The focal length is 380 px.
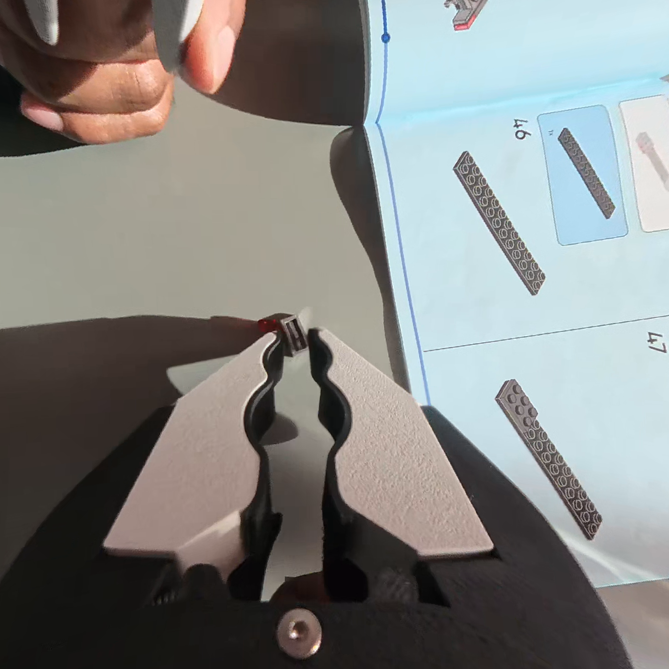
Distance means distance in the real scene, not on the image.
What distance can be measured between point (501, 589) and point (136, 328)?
0.150 meters

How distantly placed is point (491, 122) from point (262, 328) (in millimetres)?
128

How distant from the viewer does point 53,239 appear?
15.9cm

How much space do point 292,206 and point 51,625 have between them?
0.156 m

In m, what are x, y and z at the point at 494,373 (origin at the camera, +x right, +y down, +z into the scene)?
(0.062, 0.017, 0.156)

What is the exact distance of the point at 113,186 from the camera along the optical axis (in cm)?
16.6

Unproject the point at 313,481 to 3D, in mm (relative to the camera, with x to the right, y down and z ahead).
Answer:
(-9, 58, 143)

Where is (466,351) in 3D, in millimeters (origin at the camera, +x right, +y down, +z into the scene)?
(52, 8, 157)

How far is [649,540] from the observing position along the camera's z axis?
0.146m

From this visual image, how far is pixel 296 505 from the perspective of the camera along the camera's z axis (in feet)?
0.462

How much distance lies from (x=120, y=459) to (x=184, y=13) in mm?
99

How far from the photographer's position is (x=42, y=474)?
0.450ft

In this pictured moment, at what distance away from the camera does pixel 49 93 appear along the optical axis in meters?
0.128

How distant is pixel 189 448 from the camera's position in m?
0.079

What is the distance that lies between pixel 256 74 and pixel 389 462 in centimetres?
18.1

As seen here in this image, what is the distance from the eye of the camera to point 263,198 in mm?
168

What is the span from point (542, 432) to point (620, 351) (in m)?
0.045

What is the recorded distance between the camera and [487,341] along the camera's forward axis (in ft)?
0.521
